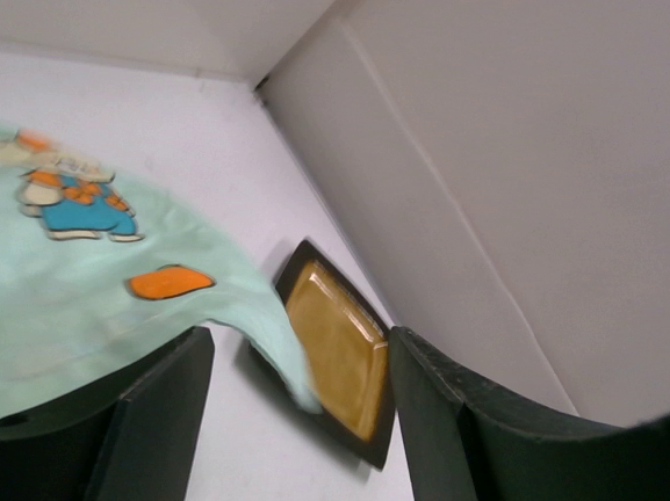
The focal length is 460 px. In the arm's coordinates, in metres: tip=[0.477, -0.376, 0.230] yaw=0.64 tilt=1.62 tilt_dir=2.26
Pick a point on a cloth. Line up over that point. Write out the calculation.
Cloth: pixel (76, 267)
Spot straight below the gripper: (54, 486)
Gap right in the image ≈ -0.044 m (measured parallel to the ground, though from here the point appears right of the landing spot)
Gap up in the image ≈ 0.129 m
Image right, in the arm's axes = (cos(yaw), sin(yaw)) = (cos(0.64), sin(0.64)) = (0.802, 0.597)
Image up, in the arm's axes = (-sin(yaw), cos(yaw)) = (-0.597, 0.802)
Move = gap right × image right + gap up × image up = -0.044 × (0.802, 0.597) + 0.129 × (-0.597, 0.802) = (-0.112, 0.077) m
New position = tip + move = (0.477, -0.376) + (-0.112, 0.077) = (0.365, -0.299) m
Length of the move = √((-0.112)² + 0.077²) = 0.136 m
Lined up before the move (within 0.02 m)? 0.136 ≥ 0.02, so no
